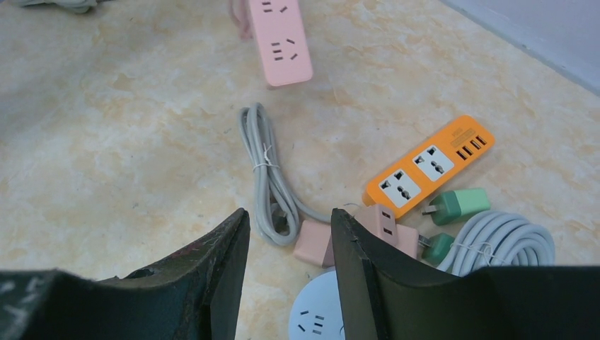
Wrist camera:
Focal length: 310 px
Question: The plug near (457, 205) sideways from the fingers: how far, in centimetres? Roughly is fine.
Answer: Right 16 cm.

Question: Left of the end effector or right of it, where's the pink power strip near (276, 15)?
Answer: Left.

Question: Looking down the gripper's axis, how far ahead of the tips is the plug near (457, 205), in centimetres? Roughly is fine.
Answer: 9 cm.

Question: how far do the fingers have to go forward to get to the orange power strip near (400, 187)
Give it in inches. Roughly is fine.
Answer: 5 in.

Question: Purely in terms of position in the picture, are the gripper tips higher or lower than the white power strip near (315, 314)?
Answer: Higher.

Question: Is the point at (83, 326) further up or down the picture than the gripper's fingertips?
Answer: Down.

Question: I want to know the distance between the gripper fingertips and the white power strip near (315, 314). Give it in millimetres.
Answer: 161 mm.

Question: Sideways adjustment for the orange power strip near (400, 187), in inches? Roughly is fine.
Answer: Right 4 in.

